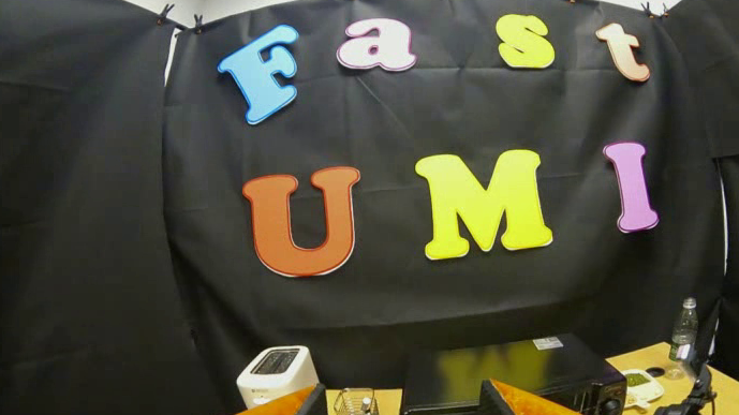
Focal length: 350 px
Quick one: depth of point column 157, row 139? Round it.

Approx. 78 centimeters

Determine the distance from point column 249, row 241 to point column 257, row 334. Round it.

Approx. 27 centimeters

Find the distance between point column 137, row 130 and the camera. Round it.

Approx. 72 centimeters

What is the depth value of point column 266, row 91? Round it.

Approx. 86 centimeters

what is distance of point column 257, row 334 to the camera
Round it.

Approx. 80 centimeters

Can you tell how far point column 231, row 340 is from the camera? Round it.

Approx. 83 centimeters

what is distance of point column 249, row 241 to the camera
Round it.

Approx. 84 centimeters

